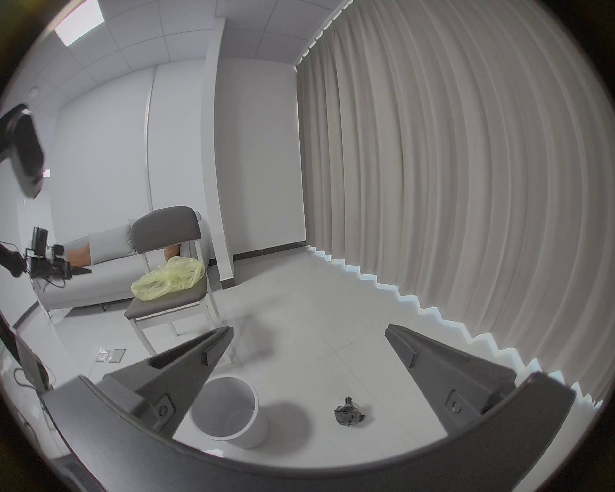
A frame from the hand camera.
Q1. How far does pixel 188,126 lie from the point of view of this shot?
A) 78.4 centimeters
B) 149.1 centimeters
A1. B)

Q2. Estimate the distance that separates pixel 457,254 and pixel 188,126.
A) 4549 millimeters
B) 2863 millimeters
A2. B)

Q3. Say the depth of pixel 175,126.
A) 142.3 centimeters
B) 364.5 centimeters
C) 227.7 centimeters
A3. A)

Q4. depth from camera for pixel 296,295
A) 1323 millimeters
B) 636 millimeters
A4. A)

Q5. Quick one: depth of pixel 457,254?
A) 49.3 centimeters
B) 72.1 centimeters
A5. B)

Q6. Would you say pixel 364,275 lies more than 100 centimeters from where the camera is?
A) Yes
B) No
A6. A)

